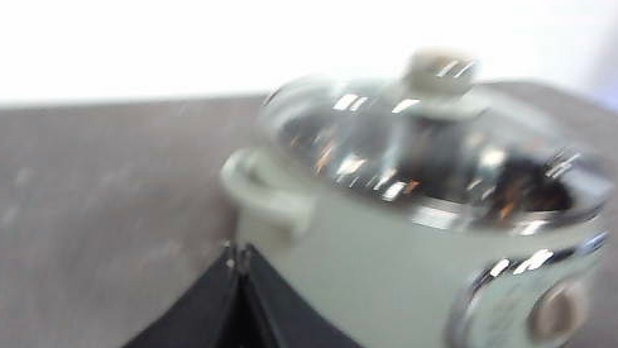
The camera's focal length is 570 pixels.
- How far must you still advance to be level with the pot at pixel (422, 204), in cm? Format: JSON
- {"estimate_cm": 18.1}
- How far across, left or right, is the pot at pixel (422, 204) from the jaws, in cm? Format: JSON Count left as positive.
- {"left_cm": -10.0}
